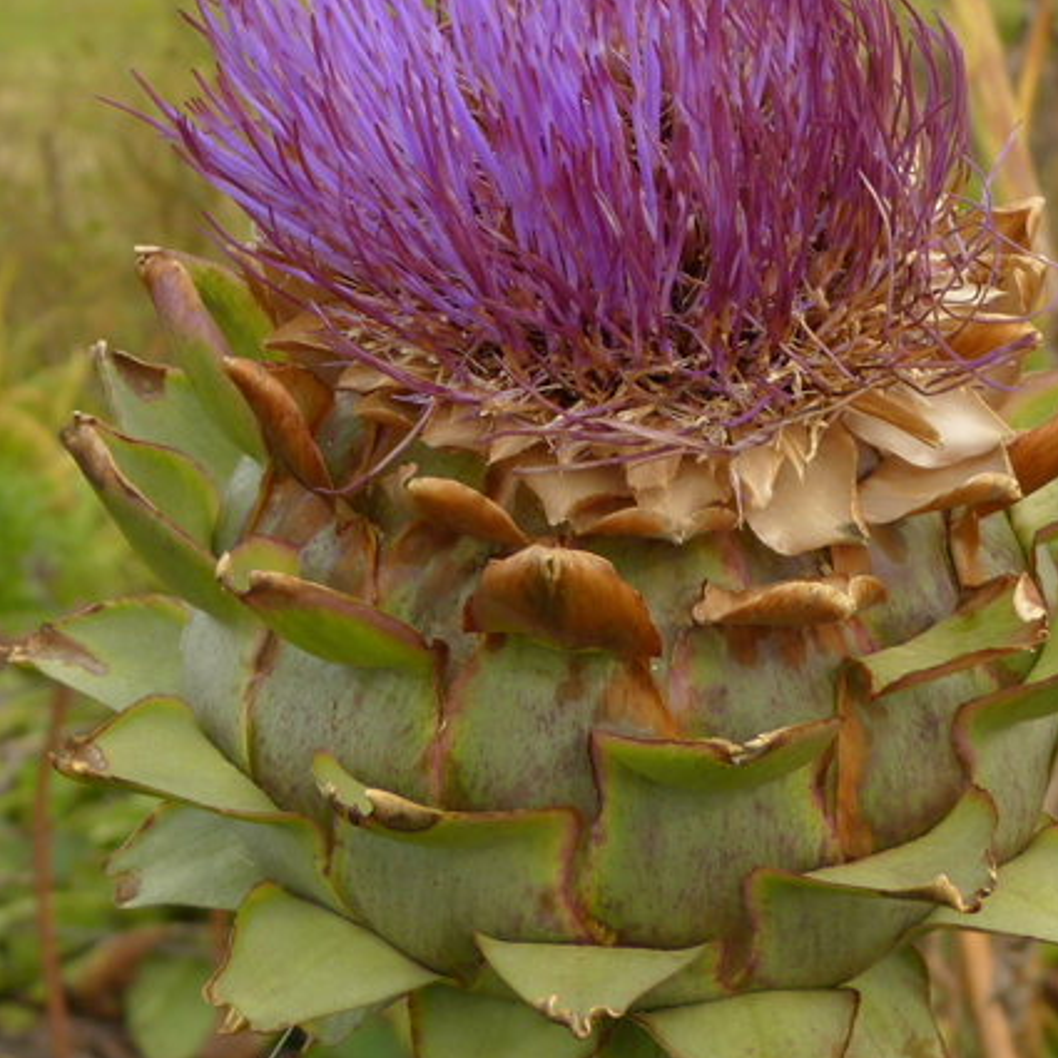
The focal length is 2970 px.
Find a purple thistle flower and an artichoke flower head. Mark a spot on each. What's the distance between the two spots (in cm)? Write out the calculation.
Purple thistle flower: at (591, 145), depth ≈ 33.4 cm
Artichoke flower head: at (608, 506), depth ≈ 33.5 cm
Offset across the image ≈ 4.1 cm
Depth offset = 33.5 − 33.4 = 0.1 cm
Total distance = √(offset across the image² + depth offset²) = √(4.1² + 0.1²) = 4.1 cm
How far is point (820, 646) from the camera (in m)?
0.336
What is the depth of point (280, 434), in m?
0.342
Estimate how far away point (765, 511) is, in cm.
33.5
